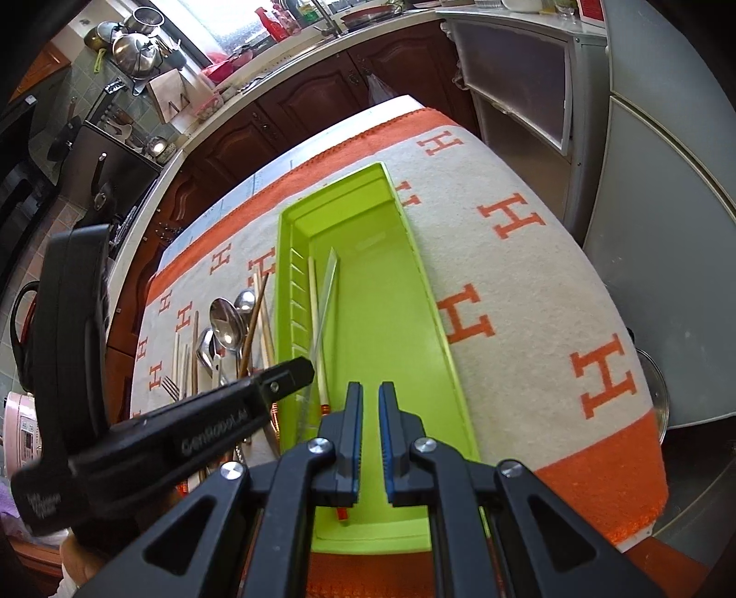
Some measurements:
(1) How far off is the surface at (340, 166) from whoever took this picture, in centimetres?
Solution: 34.6 cm
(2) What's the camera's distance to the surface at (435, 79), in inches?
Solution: 29.1 in
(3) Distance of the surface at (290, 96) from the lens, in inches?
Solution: 29.1 in
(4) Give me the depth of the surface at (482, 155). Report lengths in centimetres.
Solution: 25.4 cm
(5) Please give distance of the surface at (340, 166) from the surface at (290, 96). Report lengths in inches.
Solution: 28.8 in
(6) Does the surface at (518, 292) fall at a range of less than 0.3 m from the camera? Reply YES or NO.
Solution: YES
